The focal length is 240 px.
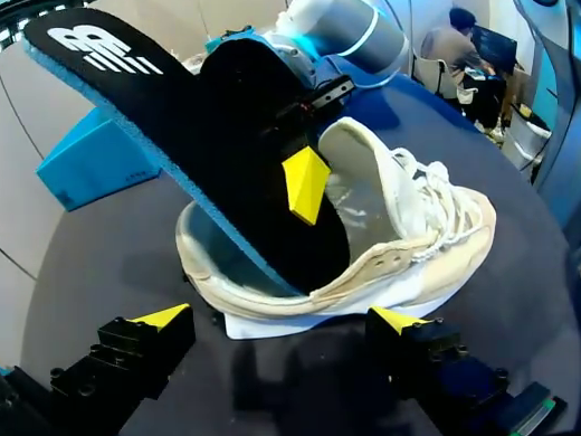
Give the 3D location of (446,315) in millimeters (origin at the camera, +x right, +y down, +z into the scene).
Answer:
(147, 91, 173)

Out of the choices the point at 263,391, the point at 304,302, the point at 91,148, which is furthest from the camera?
the point at 91,148

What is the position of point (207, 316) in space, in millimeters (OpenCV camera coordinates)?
(-81, 97, 207)

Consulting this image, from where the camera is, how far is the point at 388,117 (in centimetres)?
39.5

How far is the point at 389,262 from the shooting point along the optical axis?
124mm

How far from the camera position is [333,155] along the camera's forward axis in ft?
0.482

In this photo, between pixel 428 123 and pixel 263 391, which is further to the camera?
pixel 428 123

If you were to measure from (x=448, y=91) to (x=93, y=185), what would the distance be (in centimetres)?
217.5

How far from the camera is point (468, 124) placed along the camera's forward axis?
0.366 m

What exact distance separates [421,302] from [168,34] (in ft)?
9.064

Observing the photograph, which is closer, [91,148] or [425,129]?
[91,148]

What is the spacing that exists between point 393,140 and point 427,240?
27.2 cm

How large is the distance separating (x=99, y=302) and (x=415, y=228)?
14.05 inches

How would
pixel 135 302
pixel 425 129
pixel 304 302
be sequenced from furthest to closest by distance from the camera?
pixel 425 129 → pixel 135 302 → pixel 304 302

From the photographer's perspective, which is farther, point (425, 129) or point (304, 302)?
point (425, 129)

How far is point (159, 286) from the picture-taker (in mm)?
234

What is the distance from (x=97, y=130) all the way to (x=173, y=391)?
15.27 inches

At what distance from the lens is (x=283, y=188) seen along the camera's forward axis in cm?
12.6

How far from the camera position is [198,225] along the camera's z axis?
13.3cm

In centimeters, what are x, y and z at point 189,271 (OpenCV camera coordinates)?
(-6.1, 3.2, 13.2)

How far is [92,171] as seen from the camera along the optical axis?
0.324 metres

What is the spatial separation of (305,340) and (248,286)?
88 mm

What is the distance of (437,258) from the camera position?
149mm
